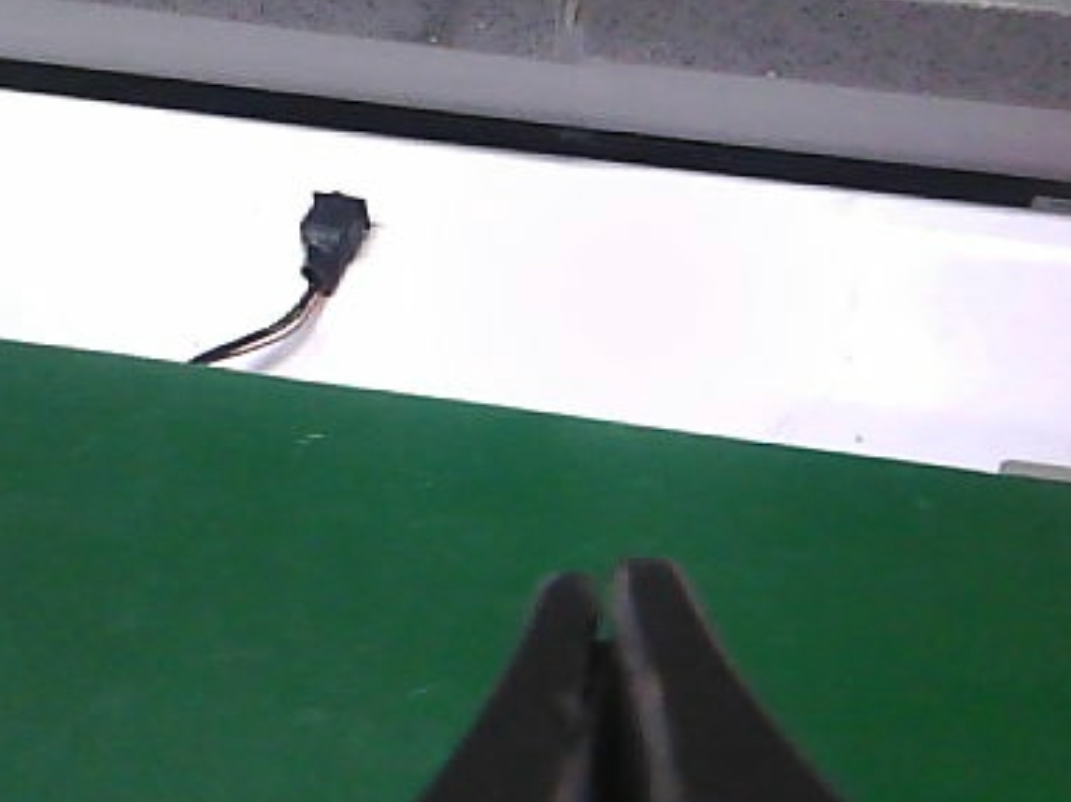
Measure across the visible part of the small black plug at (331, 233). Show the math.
Actual size ≈ 3.6 cm
Edges: (308, 279), (350, 196)
Size in the image = sqrt((350 - 308)^2 + (279 - 196)^2) = 93 px
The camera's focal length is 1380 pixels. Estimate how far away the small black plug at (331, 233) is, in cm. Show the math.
Distance from the camera = focal length * actual size / size in the image = 1380 * 3.6 / 93 = 53.4 cm
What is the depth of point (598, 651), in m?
0.10
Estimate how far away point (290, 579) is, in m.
0.34
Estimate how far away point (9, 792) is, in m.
0.31
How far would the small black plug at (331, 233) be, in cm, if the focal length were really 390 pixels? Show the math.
Distance from the camera = focal length * actual size / size in the image = 390 * 3.6 / 93 = 15.1 cm
